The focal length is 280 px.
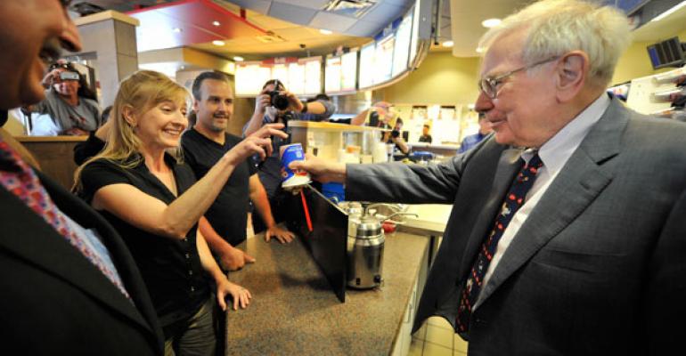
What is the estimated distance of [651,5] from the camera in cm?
189

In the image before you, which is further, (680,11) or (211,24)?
(211,24)

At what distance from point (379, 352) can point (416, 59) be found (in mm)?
2730

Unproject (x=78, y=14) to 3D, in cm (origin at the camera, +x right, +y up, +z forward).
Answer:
(-380, 235, 402)

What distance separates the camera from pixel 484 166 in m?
1.19

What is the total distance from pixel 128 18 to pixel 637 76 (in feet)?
24.7

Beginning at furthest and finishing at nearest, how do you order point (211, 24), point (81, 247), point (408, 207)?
1. point (211, 24)
2. point (408, 207)
3. point (81, 247)

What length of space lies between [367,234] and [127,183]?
3.04 ft

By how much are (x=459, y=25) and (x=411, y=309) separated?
352cm

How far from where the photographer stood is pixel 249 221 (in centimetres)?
290

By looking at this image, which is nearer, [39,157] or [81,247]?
[81,247]

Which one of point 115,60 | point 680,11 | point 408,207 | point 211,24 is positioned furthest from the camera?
point 211,24

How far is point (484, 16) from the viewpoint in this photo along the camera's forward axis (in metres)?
3.17

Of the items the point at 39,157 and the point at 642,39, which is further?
the point at 642,39

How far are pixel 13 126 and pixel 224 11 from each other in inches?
176

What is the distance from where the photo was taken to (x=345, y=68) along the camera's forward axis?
5066 millimetres

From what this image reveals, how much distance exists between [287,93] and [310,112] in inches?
52.8

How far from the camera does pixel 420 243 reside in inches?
65.7

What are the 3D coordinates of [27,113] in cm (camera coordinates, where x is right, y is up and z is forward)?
(-324, 66, 288)

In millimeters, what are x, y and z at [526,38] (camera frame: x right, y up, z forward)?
(551, 418, 839)

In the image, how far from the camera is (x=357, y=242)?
1.14m

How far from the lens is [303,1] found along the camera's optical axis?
3512 mm

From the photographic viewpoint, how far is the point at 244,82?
6.14 metres
